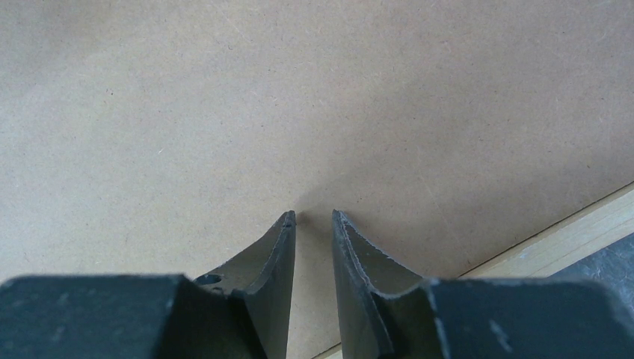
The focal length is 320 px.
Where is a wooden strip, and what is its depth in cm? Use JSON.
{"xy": [599, 224], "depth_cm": 13.4}
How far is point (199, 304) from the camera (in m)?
0.039
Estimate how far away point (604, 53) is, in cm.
13.4
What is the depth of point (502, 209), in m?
0.144
